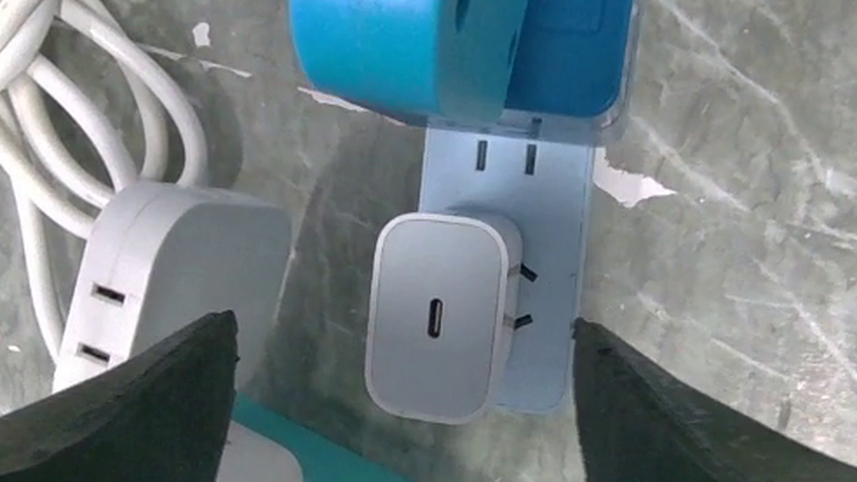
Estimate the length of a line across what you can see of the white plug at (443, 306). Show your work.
Actual size: about 4.3 cm
Opposite edges: (431, 420), (453, 212)
Size in pixels = sqrt((453 - 431)^2 + (420 - 212)^2) = 209 px
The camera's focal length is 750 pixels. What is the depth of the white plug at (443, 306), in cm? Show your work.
Depth = focal length * actual size / size in pixels = 750 * 4.3 / 209 = 15.4 cm
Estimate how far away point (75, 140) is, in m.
0.25
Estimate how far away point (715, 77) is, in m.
0.21
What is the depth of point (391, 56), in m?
0.08
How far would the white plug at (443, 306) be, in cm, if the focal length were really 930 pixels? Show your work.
Depth = focal length * actual size / size in pixels = 930 * 4.3 / 209 = 19.1 cm
